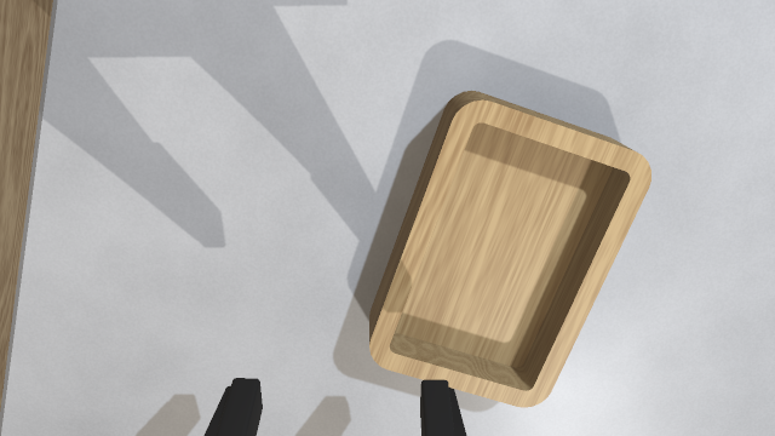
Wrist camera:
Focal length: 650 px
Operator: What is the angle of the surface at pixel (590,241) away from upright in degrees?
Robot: 0
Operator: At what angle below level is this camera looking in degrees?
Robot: 72
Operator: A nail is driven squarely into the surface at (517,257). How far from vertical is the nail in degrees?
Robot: 0
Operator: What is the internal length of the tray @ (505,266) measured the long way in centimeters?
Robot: 6.8
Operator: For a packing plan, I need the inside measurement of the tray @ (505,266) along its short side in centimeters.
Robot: 4.3
